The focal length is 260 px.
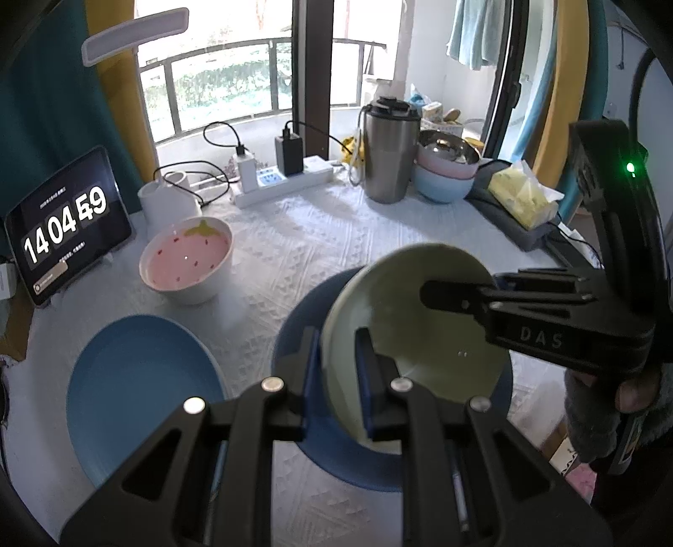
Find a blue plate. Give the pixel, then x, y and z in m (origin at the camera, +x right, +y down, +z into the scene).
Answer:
(139, 379), at (-0.193, 0.107, 0.184)

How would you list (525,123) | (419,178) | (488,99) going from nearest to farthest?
(419,178) → (525,123) → (488,99)

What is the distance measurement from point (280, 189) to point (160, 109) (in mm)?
1700

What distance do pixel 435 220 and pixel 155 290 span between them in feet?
1.305

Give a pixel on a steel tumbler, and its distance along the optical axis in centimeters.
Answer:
(389, 156), 35.0 centimeters

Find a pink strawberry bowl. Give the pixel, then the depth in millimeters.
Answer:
(187,261), 297 millimeters

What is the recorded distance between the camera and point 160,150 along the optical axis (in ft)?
4.456

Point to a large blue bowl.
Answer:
(303, 320)

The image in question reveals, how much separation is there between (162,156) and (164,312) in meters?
1.740

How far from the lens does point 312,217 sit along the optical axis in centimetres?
38.5

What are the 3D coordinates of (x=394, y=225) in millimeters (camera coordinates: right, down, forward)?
(90, -70, 379)

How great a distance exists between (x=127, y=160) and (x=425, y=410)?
0.493 metres

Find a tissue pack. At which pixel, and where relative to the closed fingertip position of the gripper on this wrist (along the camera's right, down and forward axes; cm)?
[526, 196], offset (33.1, -16.4, 21.1)

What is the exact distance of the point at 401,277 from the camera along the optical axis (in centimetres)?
16.1

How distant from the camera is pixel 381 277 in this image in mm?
155

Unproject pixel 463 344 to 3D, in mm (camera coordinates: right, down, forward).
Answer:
(87, 49, 154)

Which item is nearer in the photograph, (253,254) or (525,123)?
(253,254)

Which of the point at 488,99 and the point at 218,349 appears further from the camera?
the point at 488,99

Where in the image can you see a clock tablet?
[63,236]

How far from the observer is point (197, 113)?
1.436m

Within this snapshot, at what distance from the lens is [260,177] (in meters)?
0.421

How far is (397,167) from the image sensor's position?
365 millimetres

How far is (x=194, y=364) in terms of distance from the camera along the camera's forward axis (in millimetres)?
195
